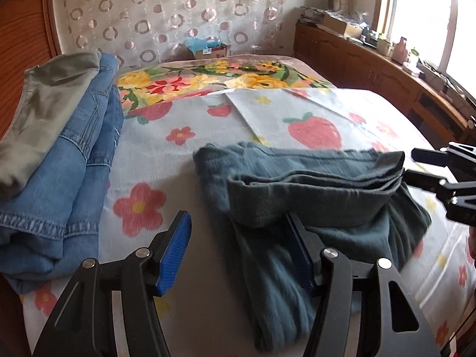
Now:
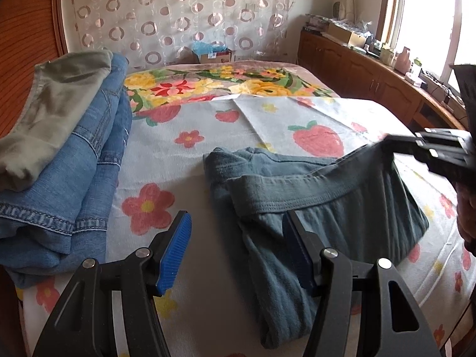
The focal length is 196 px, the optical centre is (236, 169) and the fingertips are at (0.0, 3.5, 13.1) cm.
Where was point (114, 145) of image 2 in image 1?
[104, 145]
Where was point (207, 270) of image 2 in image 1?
[199, 272]
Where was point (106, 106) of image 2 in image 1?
[94, 106]
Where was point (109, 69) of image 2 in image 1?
[98, 69]
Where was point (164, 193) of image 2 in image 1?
[155, 193]
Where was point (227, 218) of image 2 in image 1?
[220, 216]
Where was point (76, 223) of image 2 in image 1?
[67, 227]
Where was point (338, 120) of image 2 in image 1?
[335, 111]
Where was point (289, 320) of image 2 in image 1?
[284, 325]
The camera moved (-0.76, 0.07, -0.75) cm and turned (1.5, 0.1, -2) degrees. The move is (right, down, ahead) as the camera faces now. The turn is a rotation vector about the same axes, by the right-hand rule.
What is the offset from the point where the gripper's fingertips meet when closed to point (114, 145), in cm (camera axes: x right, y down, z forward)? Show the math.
In image 1: (104, 145)
Lens distortion: too large to triangulate
Estimated depth: about 17.6 cm
Right of the camera: about -12.8 cm
Down from the camera: about -2.6 cm
From the fingertips = (right, down, depth) - fingertips = (-12.8, -2.6, 17.6) - (0.0, 3.5, 13.1) = (-12.8, -6.1, 4.5) cm
If I closed now, would that point be between the fingertips? no
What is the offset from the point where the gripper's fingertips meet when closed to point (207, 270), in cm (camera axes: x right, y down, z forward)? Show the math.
In image 1: (199, 272)
Lens distortion: noticeable, but triangulation still works here
With the camera's turn undone = (199, 272) rotated by (-1.5, -0.1, 2) degrees = (194, 277)
Shift in x = 194 - 207 = -13 px
Pixels from centre = 194 - 236 = -42 px
Depth = (focal length * move right - pixels from centre * move ahead) / shift = (196 * (-0.76) - (-42) * (-0.75)) / (-13) = (-148.96 - 31.5) / (-13) = -180.46 / (-13) = 13.9 cm
Right of the camera: about -2.3 cm
Down from the camera: about 8.0 cm
From the fingertips = (right, down, depth) - fingertips = (-2.3, 8.0, 13.9) - (0.0, 3.5, 13.1) = (-2.3, 4.5, 0.8) cm
If I closed now, would that point be between the fingertips? no
